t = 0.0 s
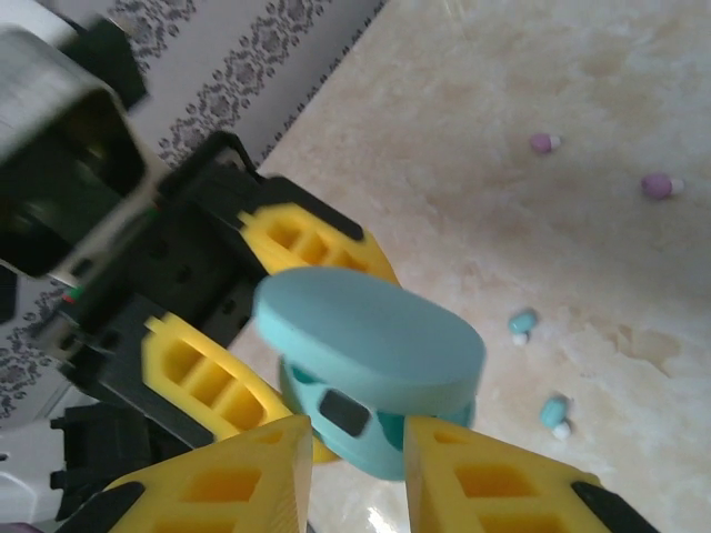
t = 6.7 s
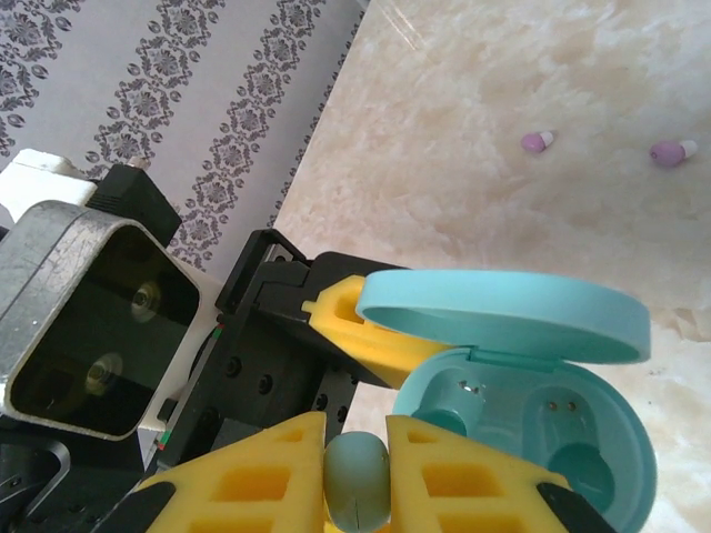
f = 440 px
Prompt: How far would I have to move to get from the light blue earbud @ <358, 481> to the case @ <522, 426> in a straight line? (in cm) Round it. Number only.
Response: 4

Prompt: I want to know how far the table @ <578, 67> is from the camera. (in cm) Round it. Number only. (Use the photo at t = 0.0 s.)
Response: 43

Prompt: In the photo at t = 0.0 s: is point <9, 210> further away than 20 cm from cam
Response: no

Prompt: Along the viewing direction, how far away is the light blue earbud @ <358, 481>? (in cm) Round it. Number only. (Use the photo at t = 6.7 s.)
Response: 8

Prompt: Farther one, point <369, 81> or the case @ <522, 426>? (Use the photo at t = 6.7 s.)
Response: point <369, 81>

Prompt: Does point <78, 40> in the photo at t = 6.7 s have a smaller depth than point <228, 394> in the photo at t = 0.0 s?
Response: no

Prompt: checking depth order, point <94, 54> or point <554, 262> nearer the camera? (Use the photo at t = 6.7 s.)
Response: point <554, 262>

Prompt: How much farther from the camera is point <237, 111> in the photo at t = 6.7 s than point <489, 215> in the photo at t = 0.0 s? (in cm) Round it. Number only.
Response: 23

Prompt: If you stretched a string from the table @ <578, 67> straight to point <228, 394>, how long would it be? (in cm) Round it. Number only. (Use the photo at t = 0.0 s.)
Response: 47

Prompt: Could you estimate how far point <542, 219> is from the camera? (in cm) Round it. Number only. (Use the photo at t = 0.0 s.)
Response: 38

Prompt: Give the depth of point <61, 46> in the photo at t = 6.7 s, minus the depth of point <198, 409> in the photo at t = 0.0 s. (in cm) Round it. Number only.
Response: 37

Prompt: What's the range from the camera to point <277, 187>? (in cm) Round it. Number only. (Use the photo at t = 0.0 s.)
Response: 15

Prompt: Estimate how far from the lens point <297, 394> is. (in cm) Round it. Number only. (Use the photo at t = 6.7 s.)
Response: 16

